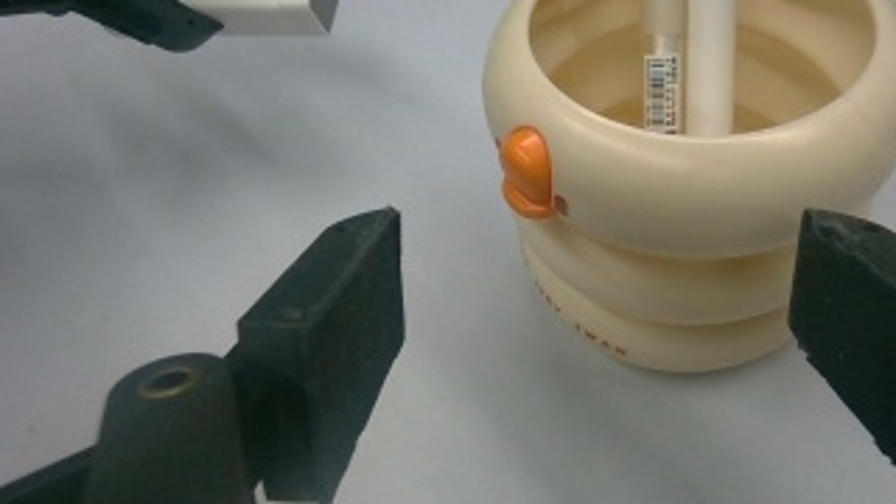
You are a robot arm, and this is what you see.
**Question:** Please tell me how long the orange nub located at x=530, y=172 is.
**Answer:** 2.0 cm

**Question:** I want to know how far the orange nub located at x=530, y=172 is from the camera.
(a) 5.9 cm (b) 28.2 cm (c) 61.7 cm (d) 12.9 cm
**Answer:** (d)

